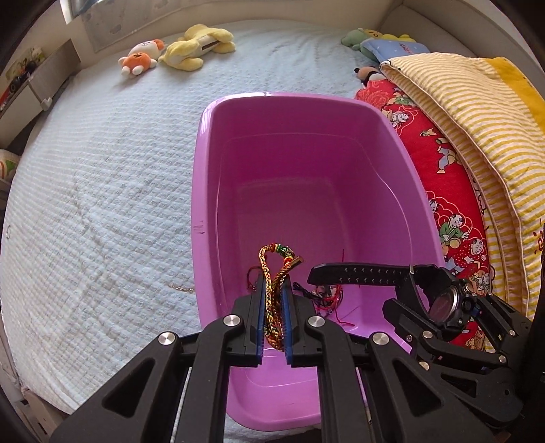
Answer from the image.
In this picture, how far from the camera is the surface at (333, 242)? Use cm.

36.3 cm

Given the surface at (225, 195) and the surface at (340, 304), return the one farther from the camera.

the surface at (340, 304)

I'm wondering how far the surface at (225, 195) is from the surface at (333, 242). Use cm.

20.6 cm

Could you tell me how far apart the surface at (257, 313) and the surface at (341, 245) really are? Use cm.

30.8 cm

